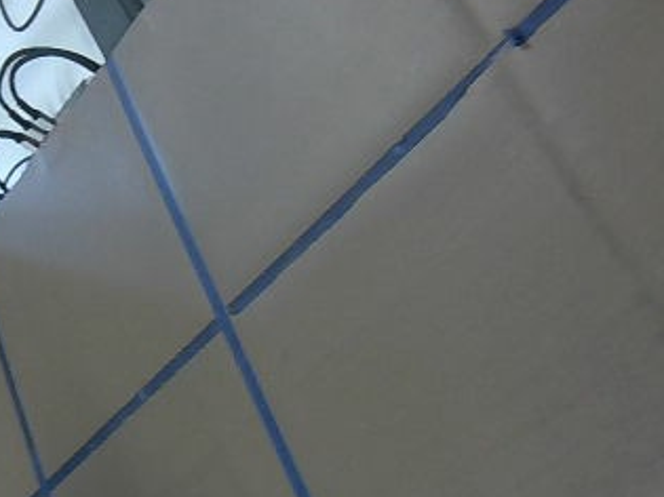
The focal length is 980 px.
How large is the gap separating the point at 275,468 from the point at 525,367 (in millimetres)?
181

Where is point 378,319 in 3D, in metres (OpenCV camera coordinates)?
(0.026, 0.040, 0.554)

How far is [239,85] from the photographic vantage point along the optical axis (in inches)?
25.38

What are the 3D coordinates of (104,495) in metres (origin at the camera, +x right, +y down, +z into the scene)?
(-0.166, 0.181, 0.698)

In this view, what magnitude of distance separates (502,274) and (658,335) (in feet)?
0.277

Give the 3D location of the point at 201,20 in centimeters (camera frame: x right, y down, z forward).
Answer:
(-8.9, -15.6, 67.3)

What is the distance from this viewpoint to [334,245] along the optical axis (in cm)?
58.1

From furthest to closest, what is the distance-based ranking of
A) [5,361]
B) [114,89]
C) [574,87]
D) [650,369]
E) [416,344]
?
1. [5,361]
2. [114,89]
3. [416,344]
4. [574,87]
5. [650,369]

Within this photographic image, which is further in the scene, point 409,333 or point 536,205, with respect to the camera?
point 409,333

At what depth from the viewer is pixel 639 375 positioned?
1.500ft

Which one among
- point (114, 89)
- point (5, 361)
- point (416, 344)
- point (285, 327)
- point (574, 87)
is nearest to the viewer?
point (574, 87)

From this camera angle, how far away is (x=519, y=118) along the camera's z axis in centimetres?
51.0

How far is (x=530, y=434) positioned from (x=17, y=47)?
0.679 m

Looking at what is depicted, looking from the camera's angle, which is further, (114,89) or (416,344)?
(114,89)

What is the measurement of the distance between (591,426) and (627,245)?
8.6 cm

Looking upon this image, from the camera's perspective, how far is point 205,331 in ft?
2.112

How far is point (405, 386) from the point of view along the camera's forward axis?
53.8 cm

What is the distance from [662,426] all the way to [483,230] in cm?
13.2

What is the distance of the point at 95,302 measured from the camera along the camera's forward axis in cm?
72.5

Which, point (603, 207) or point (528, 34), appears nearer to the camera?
point (603, 207)

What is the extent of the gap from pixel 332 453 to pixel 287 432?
36 mm

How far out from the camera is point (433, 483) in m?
0.521

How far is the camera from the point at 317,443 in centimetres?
57.5
